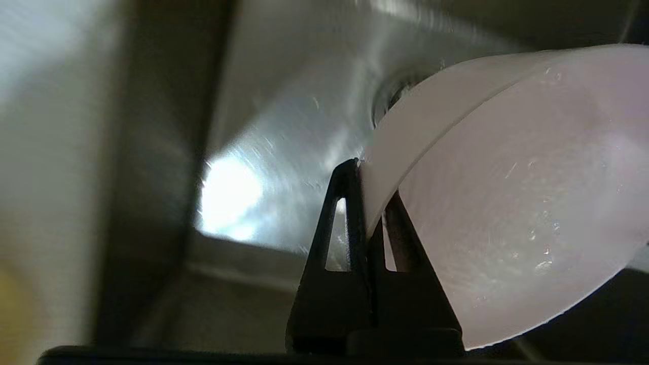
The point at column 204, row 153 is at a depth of 0.406 m.
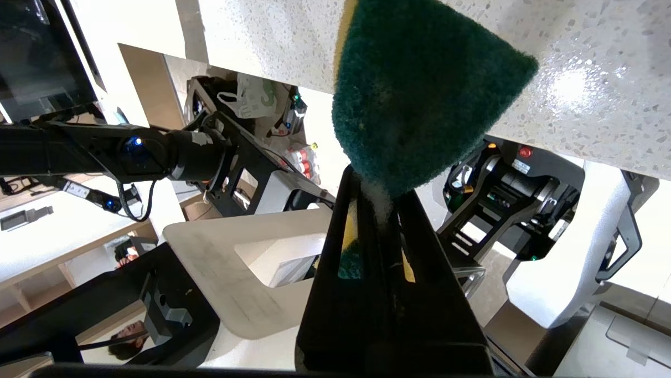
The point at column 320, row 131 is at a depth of 1.899 m.
